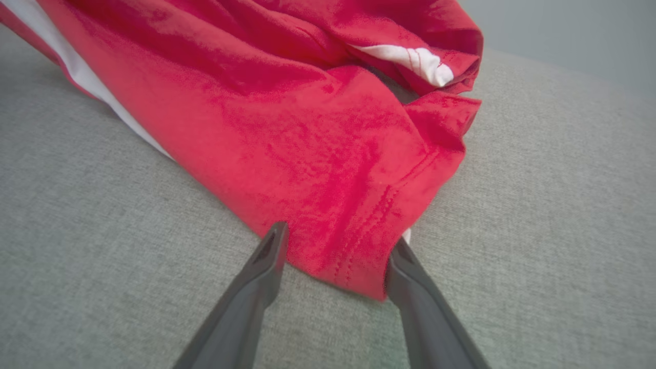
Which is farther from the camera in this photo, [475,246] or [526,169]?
[526,169]

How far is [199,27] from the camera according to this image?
0.445 feet

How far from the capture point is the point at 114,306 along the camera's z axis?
0.311 feet

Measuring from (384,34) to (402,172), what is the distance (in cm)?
9.1

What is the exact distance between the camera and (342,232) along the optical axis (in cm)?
10.6

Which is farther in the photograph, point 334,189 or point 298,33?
point 298,33

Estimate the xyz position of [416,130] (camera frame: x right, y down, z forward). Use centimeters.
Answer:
(4.7, -3.9, 13.2)

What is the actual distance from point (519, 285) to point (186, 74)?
0.204 meters

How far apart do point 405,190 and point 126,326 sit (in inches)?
4.78

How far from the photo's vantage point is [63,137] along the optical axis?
141 mm

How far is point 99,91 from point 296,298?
15.9 cm

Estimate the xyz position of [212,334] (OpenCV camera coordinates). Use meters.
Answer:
(-0.028, 0.032, 0.061)

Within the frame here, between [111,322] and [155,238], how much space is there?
35mm

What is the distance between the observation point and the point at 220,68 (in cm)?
14.3

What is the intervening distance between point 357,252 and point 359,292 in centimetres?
1.6

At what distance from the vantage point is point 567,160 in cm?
15.9

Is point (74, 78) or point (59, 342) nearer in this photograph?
point (59, 342)

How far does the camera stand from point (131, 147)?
0.136 meters

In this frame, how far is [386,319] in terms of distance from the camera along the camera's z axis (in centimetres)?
9.7

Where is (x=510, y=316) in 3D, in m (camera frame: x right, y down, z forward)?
(0.075, 0.046, 0.102)

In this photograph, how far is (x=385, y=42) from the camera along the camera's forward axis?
0.146 meters
